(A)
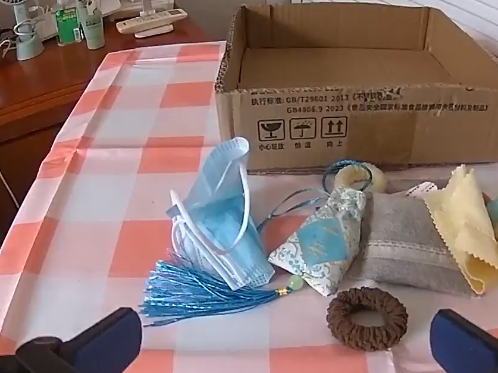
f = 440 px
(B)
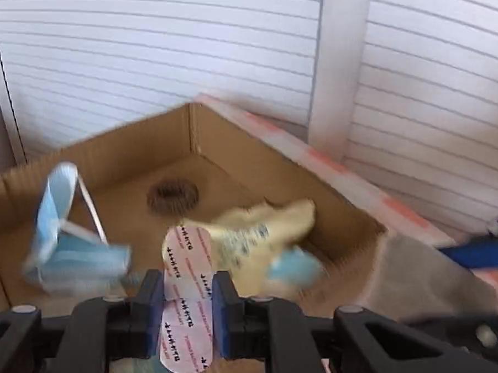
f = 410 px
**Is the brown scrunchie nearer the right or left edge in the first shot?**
right

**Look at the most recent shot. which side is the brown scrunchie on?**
left

